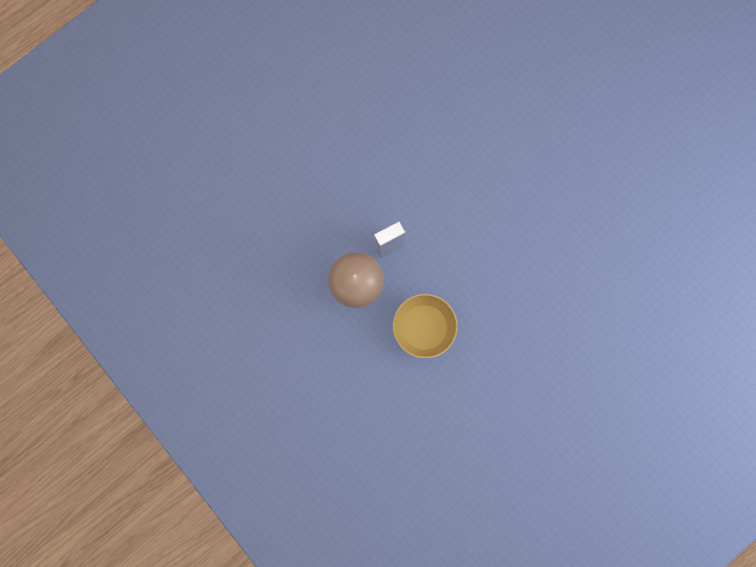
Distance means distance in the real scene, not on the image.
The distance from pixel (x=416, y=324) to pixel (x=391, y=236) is 12.7 cm.
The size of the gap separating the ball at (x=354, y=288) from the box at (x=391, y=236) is 1.1 cm.
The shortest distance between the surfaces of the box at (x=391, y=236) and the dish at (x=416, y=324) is 6.3 cm.
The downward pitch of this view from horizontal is 82°.
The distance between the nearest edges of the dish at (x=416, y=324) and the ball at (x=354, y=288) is 2.8 cm.
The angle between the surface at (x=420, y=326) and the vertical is 90°.
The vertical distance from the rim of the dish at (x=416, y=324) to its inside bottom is 1.9 cm.
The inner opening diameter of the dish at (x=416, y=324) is 7.4 cm.
